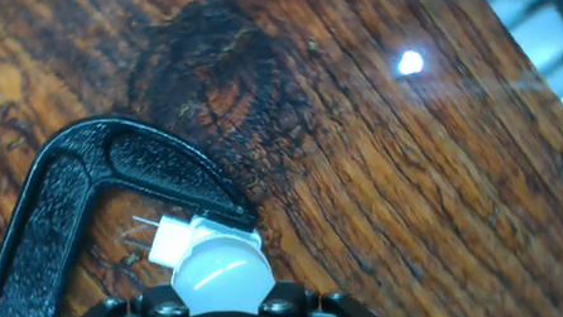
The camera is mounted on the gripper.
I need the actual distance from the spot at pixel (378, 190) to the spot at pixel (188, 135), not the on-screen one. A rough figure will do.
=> 13 centimeters
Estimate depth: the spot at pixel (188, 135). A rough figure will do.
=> 35 centimeters
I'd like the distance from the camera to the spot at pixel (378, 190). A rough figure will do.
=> 37 centimeters
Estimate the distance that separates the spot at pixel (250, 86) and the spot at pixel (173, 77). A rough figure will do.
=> 5 centimeters
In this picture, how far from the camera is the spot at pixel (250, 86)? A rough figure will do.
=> 36 centimeters
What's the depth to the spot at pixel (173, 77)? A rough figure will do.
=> 35 centimeters
